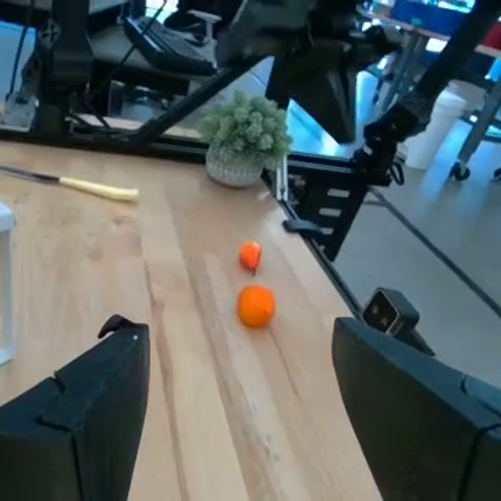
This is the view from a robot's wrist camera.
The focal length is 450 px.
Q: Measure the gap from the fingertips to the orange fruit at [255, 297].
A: 34.8 cm
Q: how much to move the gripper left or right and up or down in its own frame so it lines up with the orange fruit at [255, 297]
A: 4.6 cm to the right and 13.9 cm down
